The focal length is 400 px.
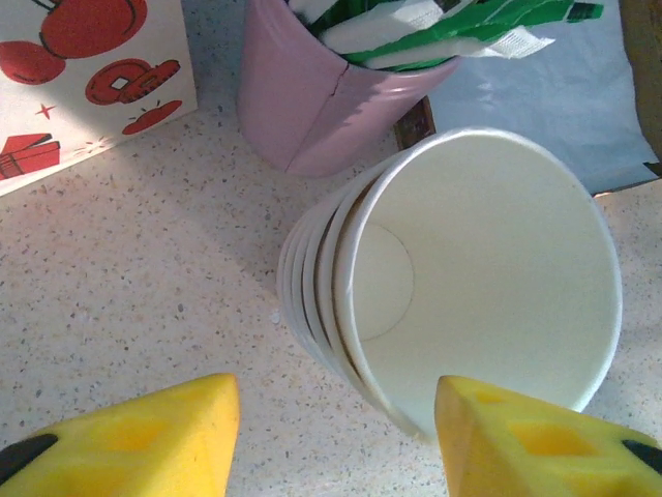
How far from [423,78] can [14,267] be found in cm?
26.0

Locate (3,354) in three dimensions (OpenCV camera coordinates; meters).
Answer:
(-0.197, 0.064, 0.240)

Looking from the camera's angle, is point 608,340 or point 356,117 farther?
point 356,117

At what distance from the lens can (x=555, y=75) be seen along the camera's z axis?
12.78 inches

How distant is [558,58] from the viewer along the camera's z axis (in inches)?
12.82

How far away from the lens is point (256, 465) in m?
0.272

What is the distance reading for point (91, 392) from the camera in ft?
0.822

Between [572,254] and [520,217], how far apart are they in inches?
0.97

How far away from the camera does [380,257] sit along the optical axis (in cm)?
21.8

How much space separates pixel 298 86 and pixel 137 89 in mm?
102

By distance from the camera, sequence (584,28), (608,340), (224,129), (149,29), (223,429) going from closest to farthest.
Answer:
(223,429) < (608,340) < (149,29) < (224,129) < (584,28)

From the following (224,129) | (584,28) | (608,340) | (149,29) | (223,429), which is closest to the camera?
(223,429)

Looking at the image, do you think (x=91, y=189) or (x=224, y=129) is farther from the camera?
(x=224, y=129)

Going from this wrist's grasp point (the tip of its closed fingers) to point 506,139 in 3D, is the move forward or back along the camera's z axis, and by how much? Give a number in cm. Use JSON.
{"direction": "forward", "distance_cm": 1.8}

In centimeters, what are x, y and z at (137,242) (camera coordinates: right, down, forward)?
(-12.8, -0.3, 26.5)

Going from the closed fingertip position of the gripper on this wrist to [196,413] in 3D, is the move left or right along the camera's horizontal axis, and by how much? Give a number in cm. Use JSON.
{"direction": "left", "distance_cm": 2.5}

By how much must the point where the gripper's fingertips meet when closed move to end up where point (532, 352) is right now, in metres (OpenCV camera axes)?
(0.067, 0.001, 0.043)

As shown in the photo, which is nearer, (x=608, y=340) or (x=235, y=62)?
(x=608, y=340)

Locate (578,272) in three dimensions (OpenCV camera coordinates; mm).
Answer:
(90, 9, 145)

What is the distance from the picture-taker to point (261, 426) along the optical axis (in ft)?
0.902

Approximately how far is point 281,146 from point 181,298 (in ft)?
0.396

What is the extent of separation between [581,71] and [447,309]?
0.274 m

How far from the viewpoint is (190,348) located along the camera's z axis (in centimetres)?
26.8

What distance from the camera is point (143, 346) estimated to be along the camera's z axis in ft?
0.854

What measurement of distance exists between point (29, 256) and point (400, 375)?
0.236 m

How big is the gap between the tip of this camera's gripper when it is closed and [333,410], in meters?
0.212

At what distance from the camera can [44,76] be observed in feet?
0.553
